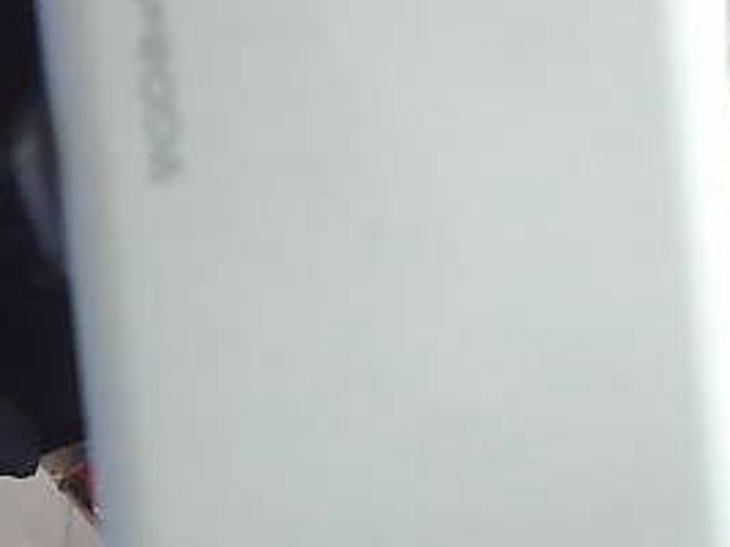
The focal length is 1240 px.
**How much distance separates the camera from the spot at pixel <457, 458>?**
about 79 mm

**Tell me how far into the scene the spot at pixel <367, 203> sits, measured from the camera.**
about 78 mm

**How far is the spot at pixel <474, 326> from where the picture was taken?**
about 79 mm

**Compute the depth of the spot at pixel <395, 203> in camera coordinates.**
about 78 mm

